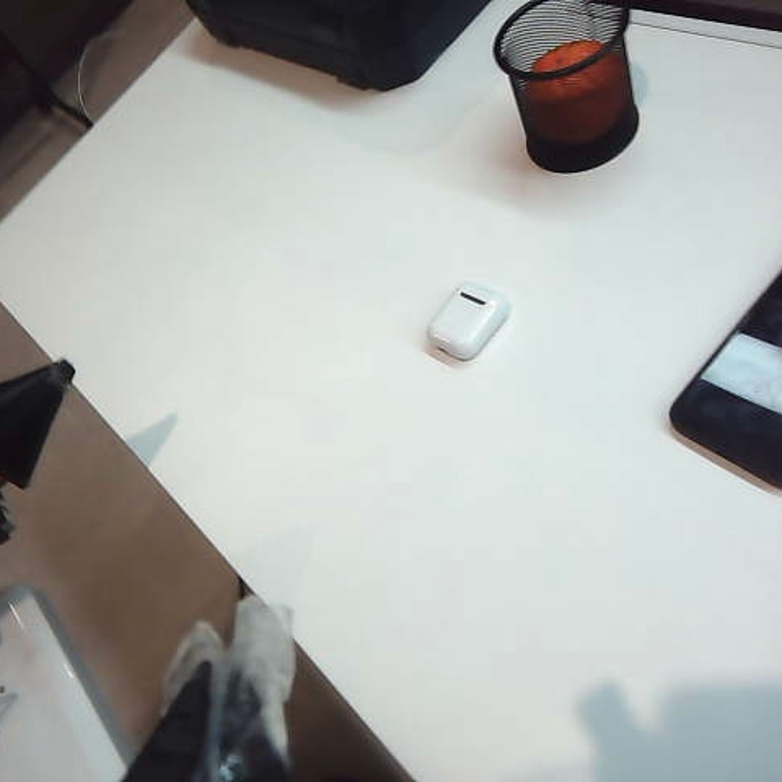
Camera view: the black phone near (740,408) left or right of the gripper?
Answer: The black phone near (740,408)? right.
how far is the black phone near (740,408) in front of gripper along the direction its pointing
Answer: Roughly 29.9 cm.
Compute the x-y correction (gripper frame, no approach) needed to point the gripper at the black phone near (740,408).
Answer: Move 25.9 cm right and 15.0 cm down.
